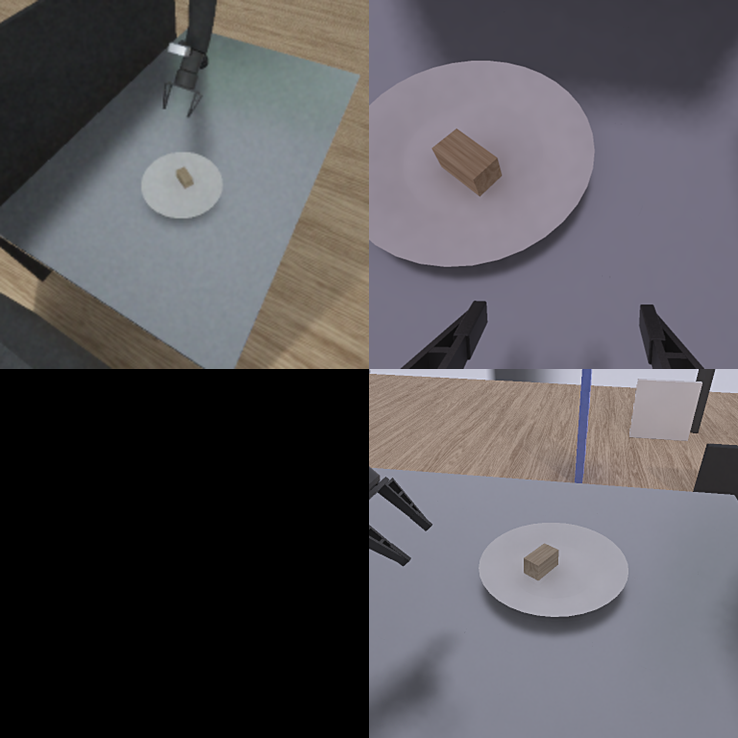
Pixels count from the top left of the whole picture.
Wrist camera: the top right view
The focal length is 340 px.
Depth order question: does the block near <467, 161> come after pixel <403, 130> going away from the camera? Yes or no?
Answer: No
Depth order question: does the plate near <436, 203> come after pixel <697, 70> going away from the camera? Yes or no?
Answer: No
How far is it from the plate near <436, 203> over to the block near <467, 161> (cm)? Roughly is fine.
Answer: ~5 cm
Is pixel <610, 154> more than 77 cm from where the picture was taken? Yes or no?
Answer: No
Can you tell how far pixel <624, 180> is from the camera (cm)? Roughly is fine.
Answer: ~34 cm
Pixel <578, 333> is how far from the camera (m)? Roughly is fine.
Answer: ~0.27 m
